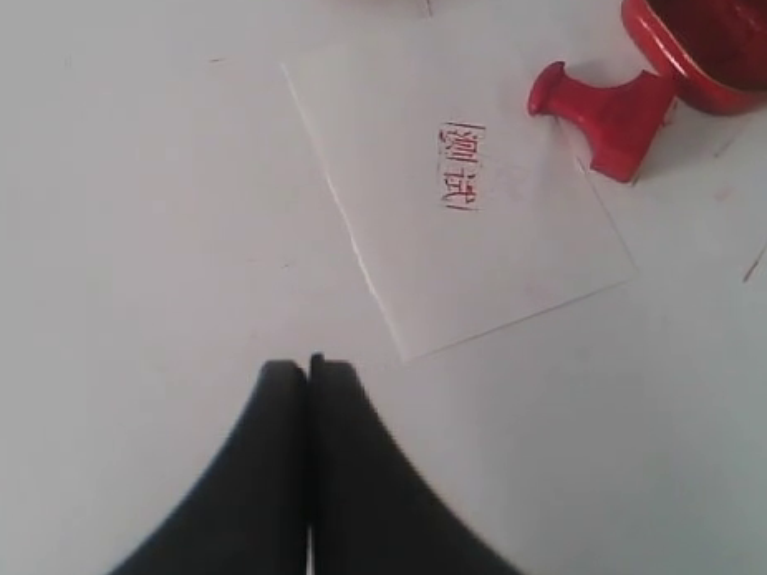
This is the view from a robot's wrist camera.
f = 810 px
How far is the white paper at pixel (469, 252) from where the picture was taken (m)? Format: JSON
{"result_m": 0.326}
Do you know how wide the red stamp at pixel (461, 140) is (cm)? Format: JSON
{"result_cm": 1.7}
